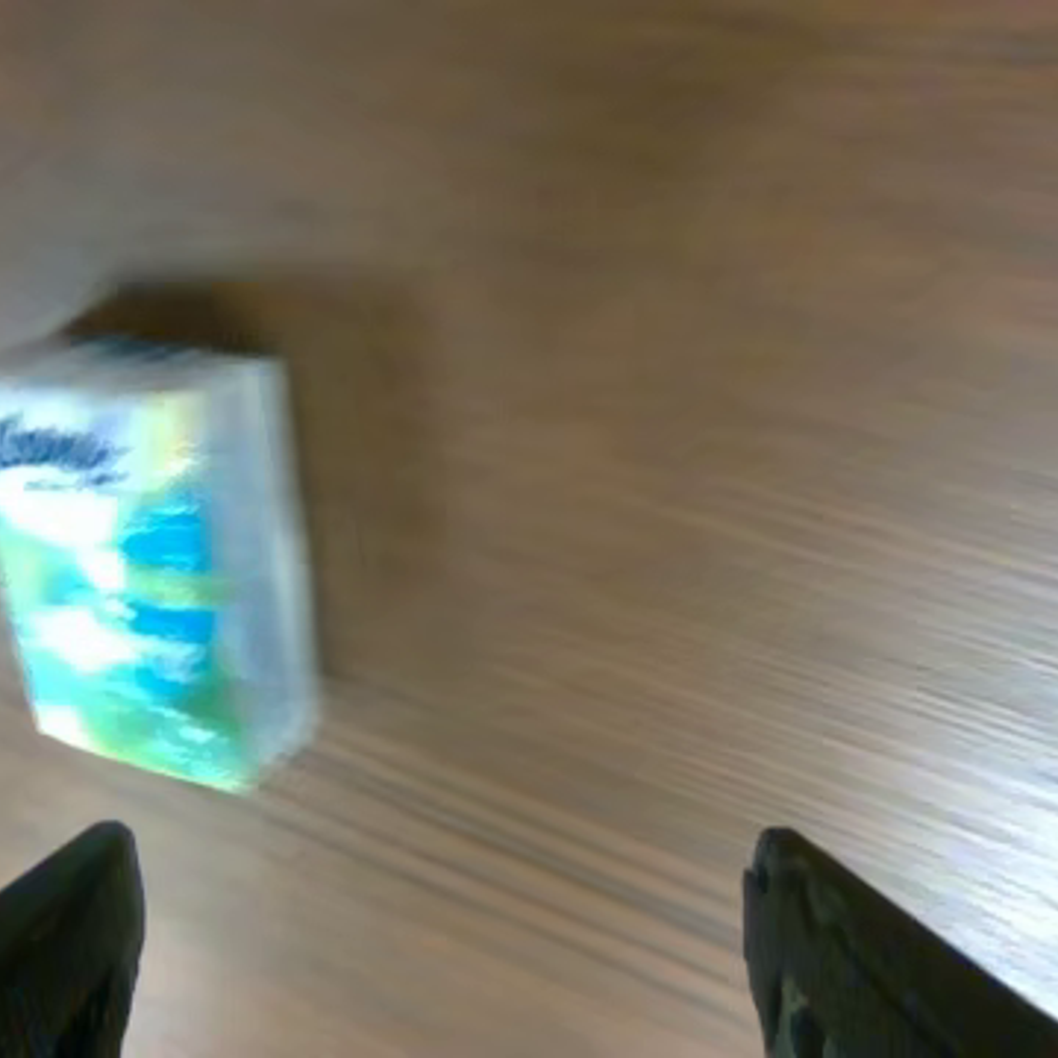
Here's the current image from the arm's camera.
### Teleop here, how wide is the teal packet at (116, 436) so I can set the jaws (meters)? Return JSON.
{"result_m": 0.053}

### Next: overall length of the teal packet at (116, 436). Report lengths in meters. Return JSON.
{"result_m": 0.078}

